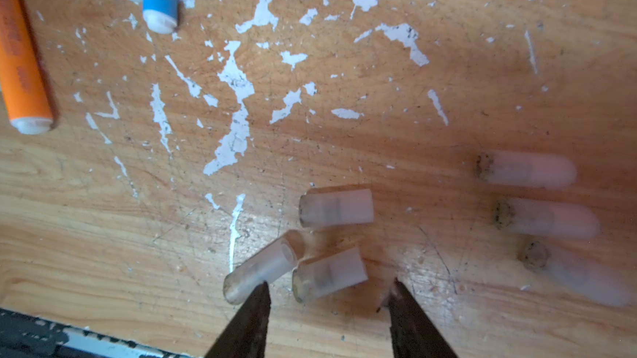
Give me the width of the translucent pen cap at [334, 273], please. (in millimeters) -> approximately 17 millimeters
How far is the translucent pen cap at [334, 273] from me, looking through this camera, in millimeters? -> approximately 123 millimeters
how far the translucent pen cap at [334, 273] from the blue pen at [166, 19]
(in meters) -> approximately 0.153 meters
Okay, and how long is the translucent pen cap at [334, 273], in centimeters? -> approximately 3.9 centimeters
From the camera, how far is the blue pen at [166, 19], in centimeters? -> approximately 13.1 centimeters
